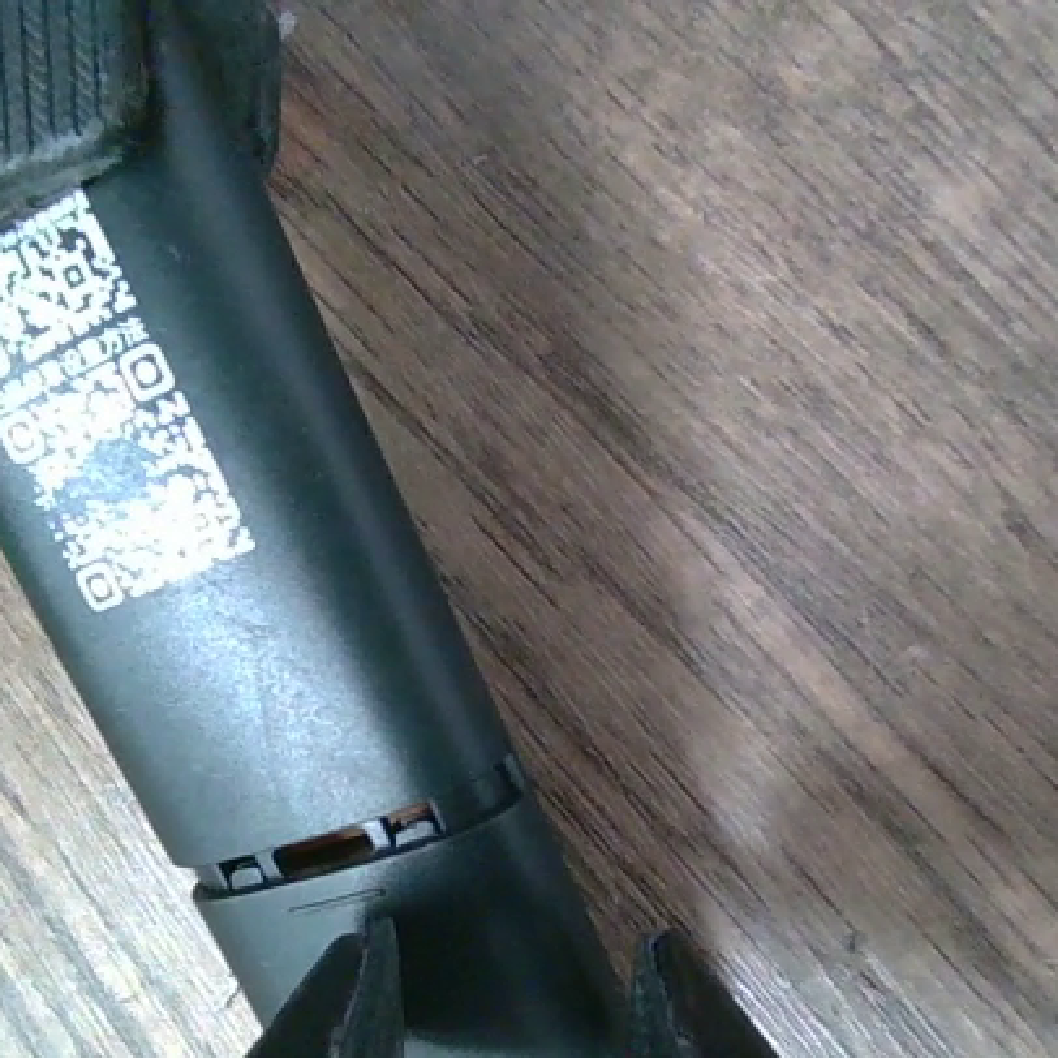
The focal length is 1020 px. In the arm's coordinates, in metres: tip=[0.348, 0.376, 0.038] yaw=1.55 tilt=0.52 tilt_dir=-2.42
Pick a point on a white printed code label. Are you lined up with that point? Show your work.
White printed code label: pixel (35, 298)
Spot straight below the gripper: (557, 988)
Gap right in the picture: about -0.036 m
Gap up in the picture: about 0.061 m
Picture right, in the arm's axes = (cos(yaw), sin(yaw)) = (cos(1.55), sin(1.55)) = (0.021, 1.000)
Picture up, in the arm's axes = (-sin(yaw), cos(yaw)) = (-1.000, 0.021)
Move = gap right * picture right + gap up * picture up = -0.036 * (0.021, 1.000) + 0.061 * (-1.000, 0.021) = (-0.062, -0.035) m
New position = tip + move = (0.348, 0.376) + (-0.062, -0.035) = (0.286, 0.341) m
Length of the move = sqrt((-0.062)^2 + (-0.035)^2) = 0.071 m
Lined up (within 0.02 m)? 0.071 >= 0.02, so no
